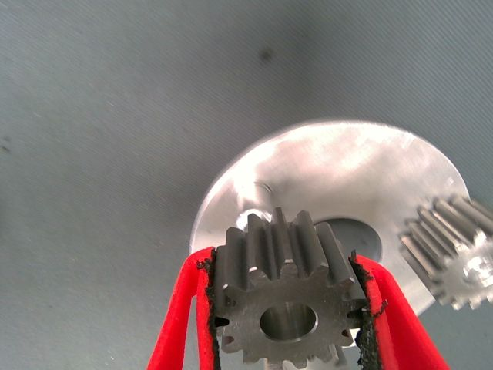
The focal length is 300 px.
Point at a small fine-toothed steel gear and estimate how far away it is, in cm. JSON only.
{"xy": [290, 296], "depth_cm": 7.6}
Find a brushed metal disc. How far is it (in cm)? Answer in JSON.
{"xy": [368, 173], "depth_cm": 12.7}
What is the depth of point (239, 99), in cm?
12.0
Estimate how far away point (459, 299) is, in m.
0.124
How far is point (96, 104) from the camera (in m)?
0.118
